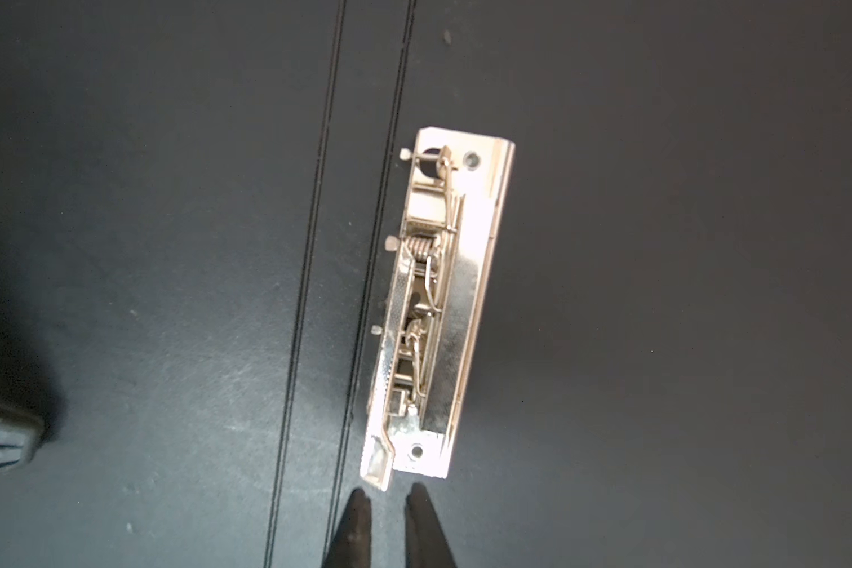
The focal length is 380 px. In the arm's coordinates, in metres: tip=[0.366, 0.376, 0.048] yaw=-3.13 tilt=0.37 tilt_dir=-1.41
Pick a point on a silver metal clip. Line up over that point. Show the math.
Silver metal clip: at (444, 244)
Spot straight below the gripper: (386, 427)
Gap right in the picture: about 0.021 m
Gap up in the picture: about 0.062 m
Picture right, in the arm's axes = (cos(yaw), sin(yaw)) = (cos(-3.13), sin(-3.13)) = (-1.000, -0.012)
Picture up, in the arm's axes = (-sin(yaw), cos(yaw)) = (0.012, -1.000)
Move = gap right * picture right + gap up * picture up = 0.021 * (-1.000, -0.012) + 0.062 * (0.012, -1.000) = (-0.020, -0.062) m
New position = tip + move = (0.366, 0.376) + (-0.020, -0.062) = (0.346, 0.314) m
Distance to move = sqrt((-0.020)^2 + (-0.062)^2) = 0.065 m
Lined up before moving (within 0.02 m)? 0.065 >= 0.02, so no
